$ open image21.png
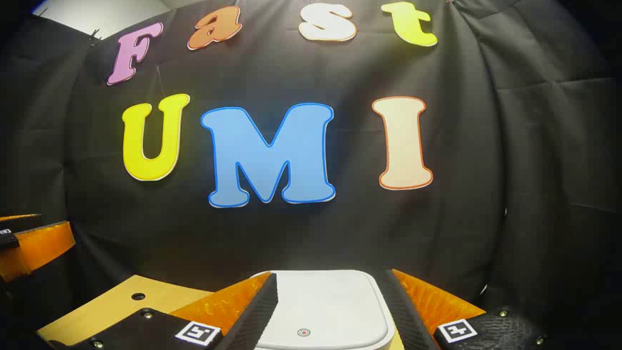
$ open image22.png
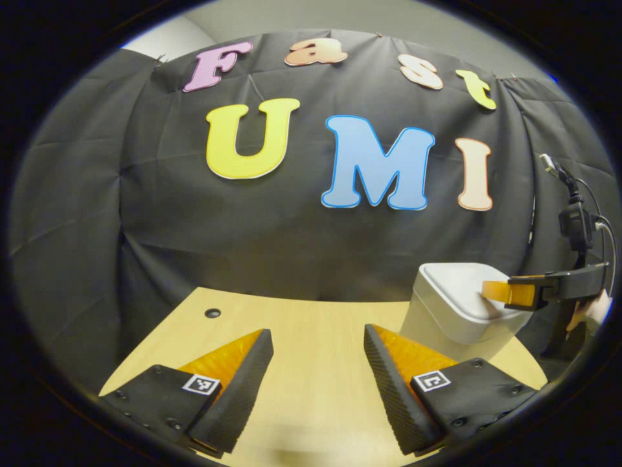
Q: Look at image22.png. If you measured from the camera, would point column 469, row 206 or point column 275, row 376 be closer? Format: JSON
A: {"value": "point column 275, row 376"}
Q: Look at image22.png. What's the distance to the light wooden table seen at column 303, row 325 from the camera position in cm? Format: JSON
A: {"value_cm": 61.1}
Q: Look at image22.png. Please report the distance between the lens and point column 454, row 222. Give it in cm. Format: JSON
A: {"value_cm": 59.5}
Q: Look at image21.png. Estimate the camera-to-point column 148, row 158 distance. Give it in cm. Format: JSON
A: {"value_cm": 59.1}
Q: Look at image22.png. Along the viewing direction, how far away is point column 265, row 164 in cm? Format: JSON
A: {"value_cm": 59.5}
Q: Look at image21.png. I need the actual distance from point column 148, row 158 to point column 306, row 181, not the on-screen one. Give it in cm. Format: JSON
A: {"value_cm": 51.4}
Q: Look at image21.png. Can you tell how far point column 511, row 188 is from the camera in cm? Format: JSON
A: {"value_cm": 55.5}
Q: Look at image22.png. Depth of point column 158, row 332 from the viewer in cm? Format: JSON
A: {"value_cm": 44.7}
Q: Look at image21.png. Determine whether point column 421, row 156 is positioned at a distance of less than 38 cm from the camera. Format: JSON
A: {"value": false}
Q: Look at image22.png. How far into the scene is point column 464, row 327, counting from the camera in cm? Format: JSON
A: {"value_cm": 19.5}
